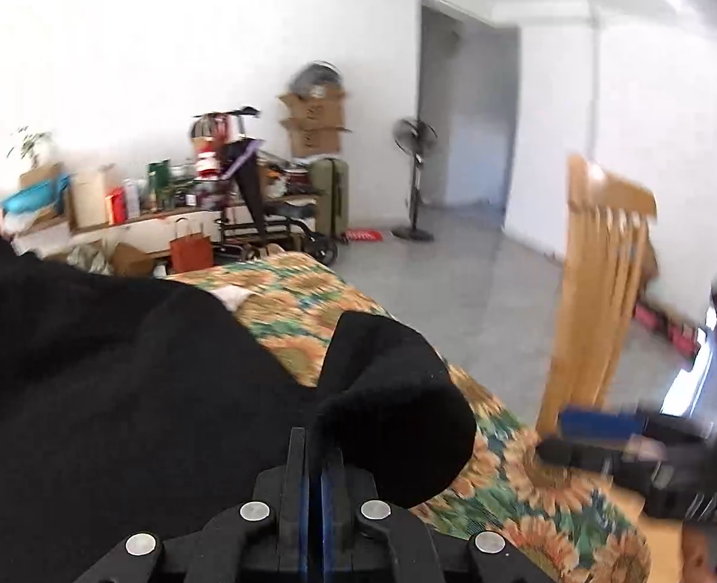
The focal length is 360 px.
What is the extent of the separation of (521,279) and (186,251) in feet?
7.43

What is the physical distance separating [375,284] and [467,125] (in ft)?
8.24

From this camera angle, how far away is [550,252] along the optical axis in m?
3.12

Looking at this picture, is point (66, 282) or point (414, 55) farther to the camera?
point (414, 55)

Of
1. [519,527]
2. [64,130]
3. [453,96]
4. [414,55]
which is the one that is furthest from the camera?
[453,96]

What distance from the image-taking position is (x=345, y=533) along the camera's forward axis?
0.07m

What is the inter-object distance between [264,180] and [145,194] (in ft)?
2.52

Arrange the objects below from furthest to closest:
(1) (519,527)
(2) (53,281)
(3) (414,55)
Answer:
(3) (414,55) → (2) (53,281) → (1) (519,527)

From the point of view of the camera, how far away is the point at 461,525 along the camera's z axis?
0.559 ft

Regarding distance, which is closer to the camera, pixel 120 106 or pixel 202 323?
pixel 202 323

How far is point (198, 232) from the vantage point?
1999 millimetres

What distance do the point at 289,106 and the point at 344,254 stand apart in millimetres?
1172

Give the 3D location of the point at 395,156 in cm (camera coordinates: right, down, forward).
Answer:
(33.7, -117.2, 301.2)

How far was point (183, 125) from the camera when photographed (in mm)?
2088

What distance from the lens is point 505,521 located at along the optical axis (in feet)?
0.57

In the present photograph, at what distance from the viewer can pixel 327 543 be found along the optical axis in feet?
0.23

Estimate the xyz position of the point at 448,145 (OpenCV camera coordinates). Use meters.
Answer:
(0.972, -1.562, 3.571)

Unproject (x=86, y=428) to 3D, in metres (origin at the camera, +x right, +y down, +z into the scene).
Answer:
(-0.184, 0.088, 0.184)

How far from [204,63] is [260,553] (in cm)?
272.0

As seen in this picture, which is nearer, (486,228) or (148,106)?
(148,106)

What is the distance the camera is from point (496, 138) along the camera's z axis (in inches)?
145.41

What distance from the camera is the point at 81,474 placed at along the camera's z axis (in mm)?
152

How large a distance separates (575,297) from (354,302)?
252 mm
